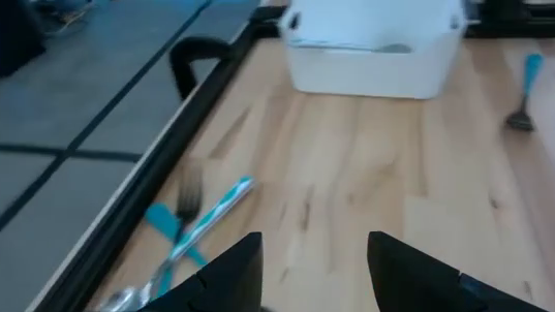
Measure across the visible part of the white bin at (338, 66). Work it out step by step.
Physical span ≈ 18.6 cm
Opposite edges: (286, 50), (458, 49)
Span in the image = √((458 - 286)² + (50 - 49)²) = 172 px
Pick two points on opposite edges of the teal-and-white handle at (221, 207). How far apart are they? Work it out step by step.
Physical span ≈ 9.9 cm
Opposite edges: (169, 260), (251, 178)
Span in the image = √((251 - 169)² + (260 - 178)²) = 116 px
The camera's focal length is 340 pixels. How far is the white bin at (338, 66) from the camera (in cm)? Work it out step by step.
Distance from the camera = focal length × physical span / span in the image = 340 × 18.6 / 172 = 36.8 cm
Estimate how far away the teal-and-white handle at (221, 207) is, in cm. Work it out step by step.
Distance from the camera = focal length × physical span / span in the image = 340 × 9.9 / 116 = 29.0 cm
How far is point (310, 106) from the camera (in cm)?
40.1
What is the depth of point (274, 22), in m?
0.536
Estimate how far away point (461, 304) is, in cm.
6.1
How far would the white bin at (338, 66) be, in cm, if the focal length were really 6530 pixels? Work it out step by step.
Distance from the camera = focal length × physical span / span in the image = 6530 × 18.6 / 172 = 706.2 cm
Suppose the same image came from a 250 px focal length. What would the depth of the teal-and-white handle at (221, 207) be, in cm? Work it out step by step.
Distance from the camera = focal length × physical span / span in the image = 250 × 9.9 / 116 = 21.3 cm
